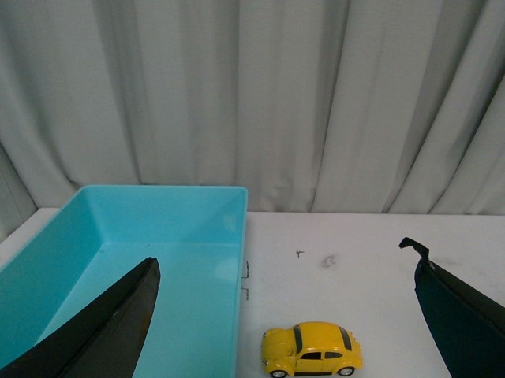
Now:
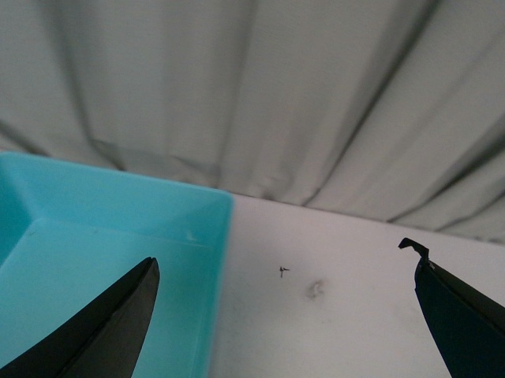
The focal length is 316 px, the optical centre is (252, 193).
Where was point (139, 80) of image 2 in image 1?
[172, 123]
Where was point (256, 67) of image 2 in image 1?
[245, 96]
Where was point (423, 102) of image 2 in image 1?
[360, 96]
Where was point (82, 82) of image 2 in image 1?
[134, 135]
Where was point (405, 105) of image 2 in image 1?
[349, 100]
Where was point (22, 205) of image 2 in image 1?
[96, 229]
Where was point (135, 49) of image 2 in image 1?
[168, 102]
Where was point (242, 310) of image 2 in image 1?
[270, 283]
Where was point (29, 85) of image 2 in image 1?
[101, 143]
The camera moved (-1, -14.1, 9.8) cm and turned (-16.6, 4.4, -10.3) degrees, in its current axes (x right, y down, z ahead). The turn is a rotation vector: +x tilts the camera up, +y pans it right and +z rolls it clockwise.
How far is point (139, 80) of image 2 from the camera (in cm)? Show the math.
In image 1: (172, 123)
Lens distortion: small
Corrected for the turn = (172, 123) rotated by (16.6, -4.4, 10.3) degrees = (159, -4)
Disparity in y = -4 - 80 = -84 px
Pixels from centre = -4 - 193 = -197 px
Depth = (focal length * move down - pixels from centre * move ahead) / disparity = (316 * (-14.1) - (-197) * 9.8) / (-84) = (-4455.6 - (-1930.6)) / (-84) = -2525 / (-84) = 30.1 cm
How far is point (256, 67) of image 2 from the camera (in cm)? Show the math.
In image 1: (245, 96)
Lens distortion: small
Corrected for the turn = (245, 96) rotated by (16.6, -4.4, 10.3) degrees = (247, -19)
Disparity in y = -19 - 67 = -86 px
Pixels from centre = -19 - 193 = -212 px
Depth = (focal length * move down - pixels from centre * move ahead) / disparity = (316 * (-14.1) - (-212) * 9.8) / (-86) = (-4455.6 - (-2077.6)) / (-86) = -2378 / (-86) = 27.7 cm
